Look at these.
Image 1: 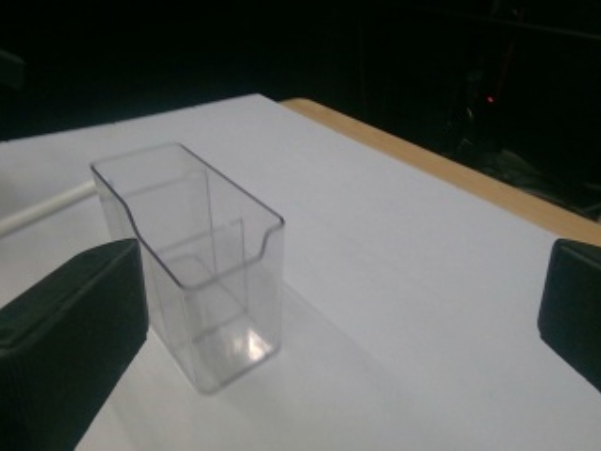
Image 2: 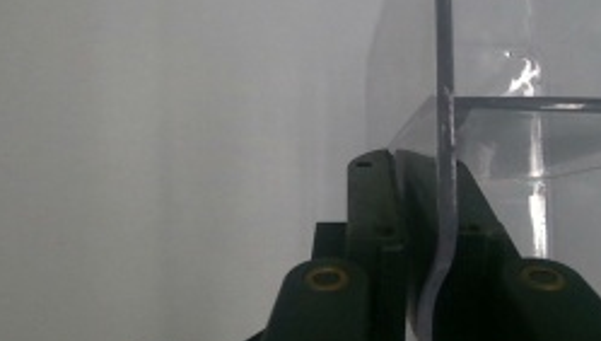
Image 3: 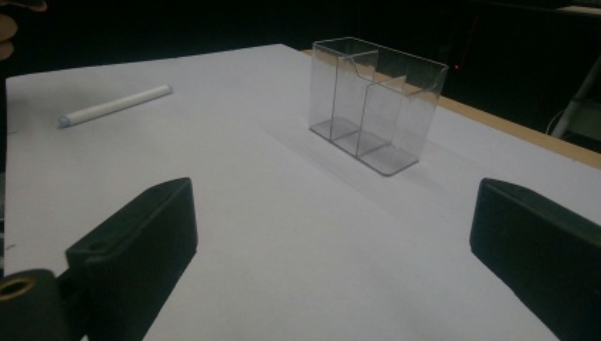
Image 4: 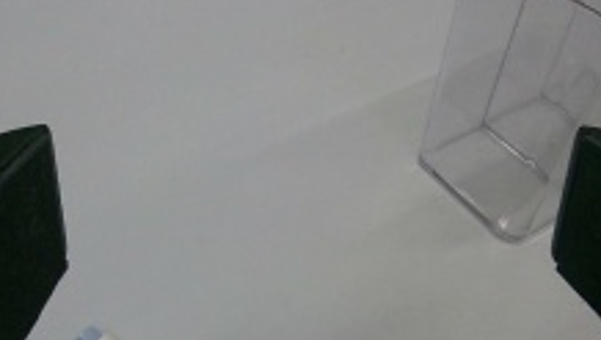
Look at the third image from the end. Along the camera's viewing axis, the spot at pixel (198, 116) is 20.4 centimeters out.
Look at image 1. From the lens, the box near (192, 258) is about 23.6 centimeters away.
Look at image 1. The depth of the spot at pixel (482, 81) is 222.2 centimeters.
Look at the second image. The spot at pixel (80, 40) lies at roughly 20.5 centimeters from the camera.
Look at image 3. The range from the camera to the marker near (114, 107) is 39.0 centimeters.
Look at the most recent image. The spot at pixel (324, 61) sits 33.1 centimeters from the camera.
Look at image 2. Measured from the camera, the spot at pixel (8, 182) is 19.7 centimeters away.
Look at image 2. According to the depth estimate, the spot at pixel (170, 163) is 20.0 centimeters from the camera.
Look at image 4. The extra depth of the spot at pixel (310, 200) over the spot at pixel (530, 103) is 5.0 centimeters.
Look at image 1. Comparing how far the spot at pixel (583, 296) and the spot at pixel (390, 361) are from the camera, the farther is the spot at pixel (390, 361).
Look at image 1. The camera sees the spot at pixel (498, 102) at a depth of 217.1 centimeters.
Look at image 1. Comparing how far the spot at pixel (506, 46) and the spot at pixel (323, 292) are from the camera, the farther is the spot at pixel (506, 46).
